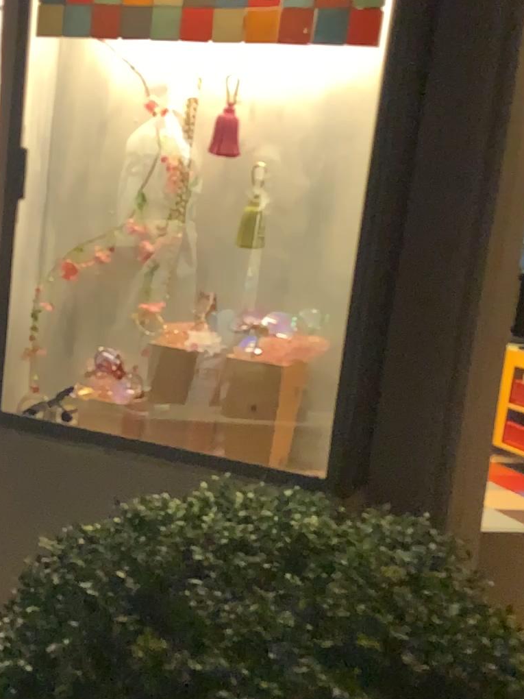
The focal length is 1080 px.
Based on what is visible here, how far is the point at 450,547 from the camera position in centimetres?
194

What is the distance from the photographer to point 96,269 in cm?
216

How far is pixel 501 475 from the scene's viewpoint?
349cm

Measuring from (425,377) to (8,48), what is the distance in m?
1.00

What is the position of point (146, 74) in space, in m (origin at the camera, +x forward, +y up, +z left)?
(2.10, 0.53, 0.22)

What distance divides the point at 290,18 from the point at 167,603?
1009mm

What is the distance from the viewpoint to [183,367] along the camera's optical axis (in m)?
2.07

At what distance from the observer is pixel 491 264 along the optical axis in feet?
6.80

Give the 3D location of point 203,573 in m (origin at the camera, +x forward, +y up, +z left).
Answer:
(1.36, -0.28, 0.07)

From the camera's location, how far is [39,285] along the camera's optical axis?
2.18m

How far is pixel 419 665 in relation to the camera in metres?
1.30

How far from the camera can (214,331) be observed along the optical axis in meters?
2.07

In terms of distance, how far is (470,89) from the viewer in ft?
6.24

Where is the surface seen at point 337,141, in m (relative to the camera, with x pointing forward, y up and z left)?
(1.96, 0.37, -0.13)
